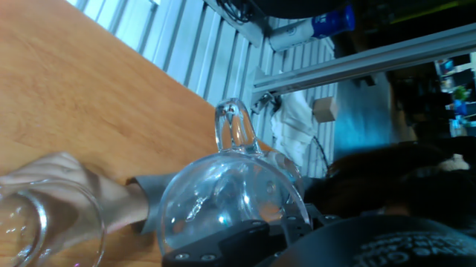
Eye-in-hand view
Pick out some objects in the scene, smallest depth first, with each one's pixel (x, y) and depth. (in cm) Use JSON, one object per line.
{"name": "white cloth", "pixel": [457, 162], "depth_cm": 52.1}
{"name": "white cloth", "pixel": [292, 127], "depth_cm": 76.5}
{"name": "brown cardboard box", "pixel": [325, 110], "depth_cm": 89.8}
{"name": "green plant", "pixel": [460, 93], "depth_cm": 397.5}

